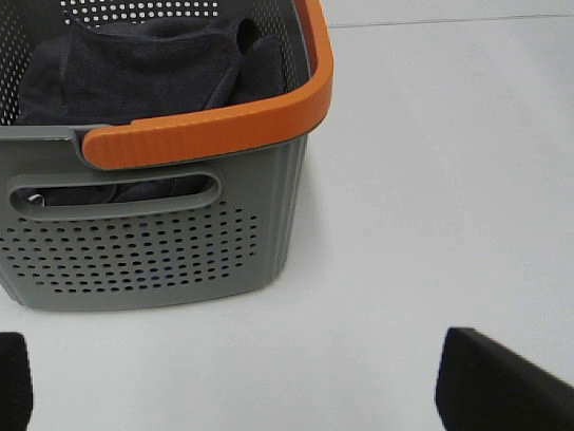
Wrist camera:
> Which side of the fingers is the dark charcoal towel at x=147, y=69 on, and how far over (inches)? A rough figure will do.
Roughly 3 inches to the left for the dark charcoal towel at x=147, y=69.
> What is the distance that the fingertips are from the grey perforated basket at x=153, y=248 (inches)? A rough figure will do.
Close to 9 inches.
